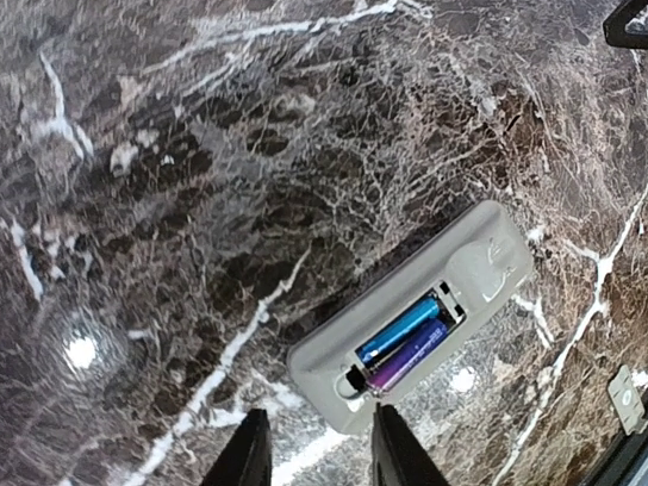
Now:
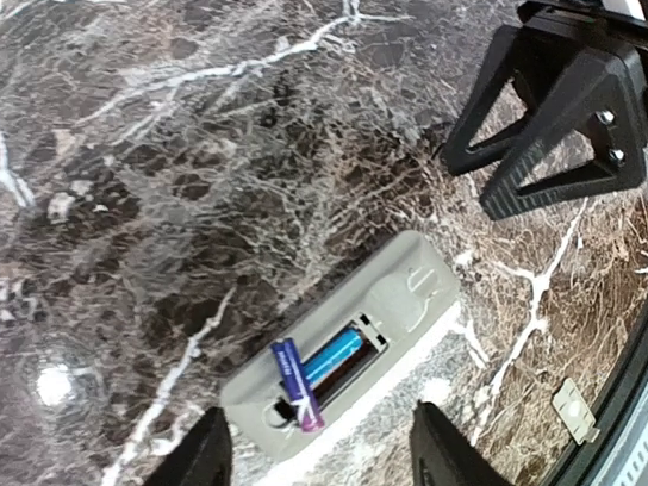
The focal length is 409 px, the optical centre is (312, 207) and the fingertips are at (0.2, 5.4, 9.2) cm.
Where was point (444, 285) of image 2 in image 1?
[521, 258]
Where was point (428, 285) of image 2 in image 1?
[506, 257]
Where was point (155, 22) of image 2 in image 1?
out of view
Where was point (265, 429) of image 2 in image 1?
[334, 400]
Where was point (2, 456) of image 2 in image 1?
[43, 424]
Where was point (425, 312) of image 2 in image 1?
[503, 285]
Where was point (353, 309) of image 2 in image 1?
[433, 276]
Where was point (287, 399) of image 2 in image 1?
[361, 368]
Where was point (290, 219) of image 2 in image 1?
[369, 181]
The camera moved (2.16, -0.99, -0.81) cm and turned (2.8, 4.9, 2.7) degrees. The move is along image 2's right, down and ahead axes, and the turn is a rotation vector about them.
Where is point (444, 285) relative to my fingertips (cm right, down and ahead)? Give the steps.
Match in image 1: (521, 258)
Lens distortion: too large to triangulate
Estimated depth ~ 20.2 cm
Right of the camera ~ 6.8 cm
Down from the camera ~ 4.0 cm
From the fingertips = (right, down, depth) - fingertips = (6.8, 4.0, 20.2) - (0.2, 5.4, 9.2) = (6.6, -1.4, 11.0) cm
Would closing now pinch that exact spot? no
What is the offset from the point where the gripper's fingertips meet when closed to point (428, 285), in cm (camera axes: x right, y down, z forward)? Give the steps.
Match in image 1: (506, 257)
Lens distortion: too large to triangulate
Estimated depth ~ 19.7 cm
Right of the camera ~ 5.8 cm
Down from the camera ~ 3.9 cm
From the fingertips = (right, down, depth) - fingertips = (5.8, 3.9, 19.7) - (0.2, 5.4, 9.2) = (5.6, -1.5, 10.5) cm
Would closing now pinch that exact spot? no
